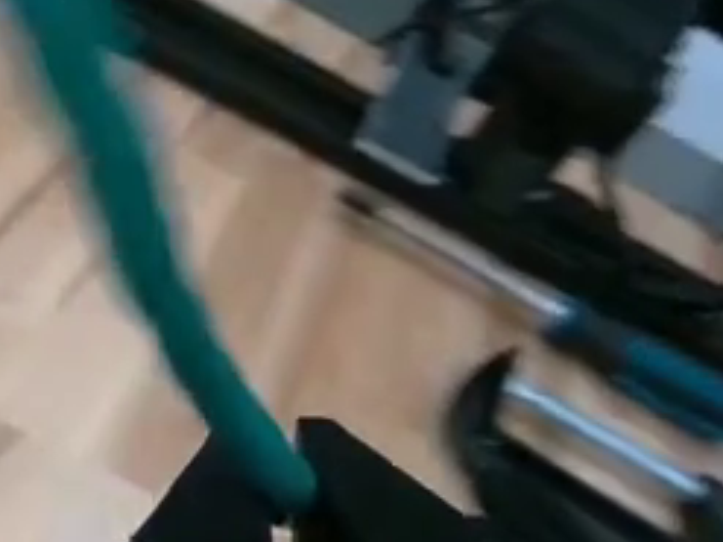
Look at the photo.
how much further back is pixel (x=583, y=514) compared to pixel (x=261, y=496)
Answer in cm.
Approx. 35.7 cm
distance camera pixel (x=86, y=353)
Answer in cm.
Approx. 38.2 cm
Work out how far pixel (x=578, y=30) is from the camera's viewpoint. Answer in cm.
Approx. 50.4 cm
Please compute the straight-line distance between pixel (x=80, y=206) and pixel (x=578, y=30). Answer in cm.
Approx. 26.2 cm
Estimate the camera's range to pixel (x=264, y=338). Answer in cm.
Approx. 44.3 cm
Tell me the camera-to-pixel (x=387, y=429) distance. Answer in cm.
Approx. 44.1 cm
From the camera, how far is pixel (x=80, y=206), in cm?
Approx. 44.4 cm
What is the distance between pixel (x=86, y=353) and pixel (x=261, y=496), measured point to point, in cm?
Approx. 31.8 cm
